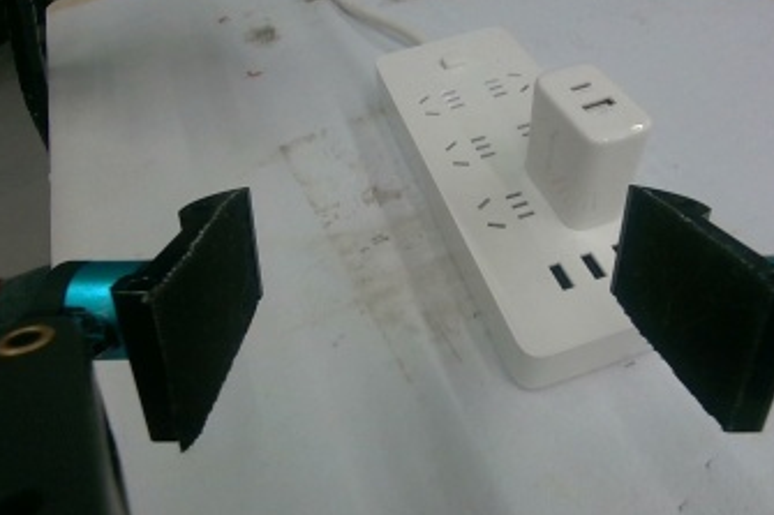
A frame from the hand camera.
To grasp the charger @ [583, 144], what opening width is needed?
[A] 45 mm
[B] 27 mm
A
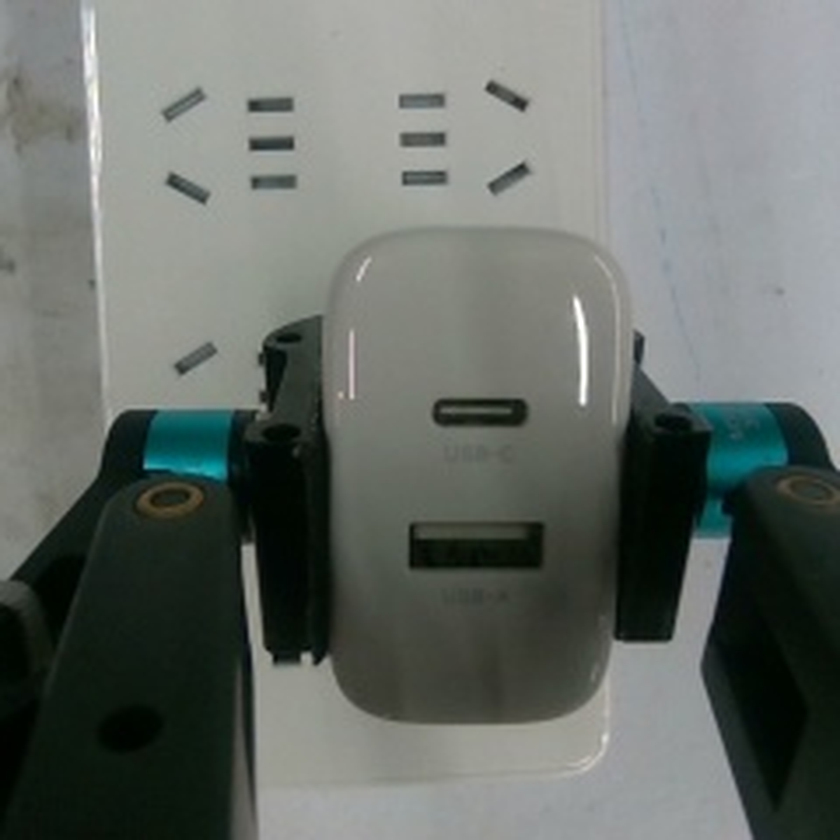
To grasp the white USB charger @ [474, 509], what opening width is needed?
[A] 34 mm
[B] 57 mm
A
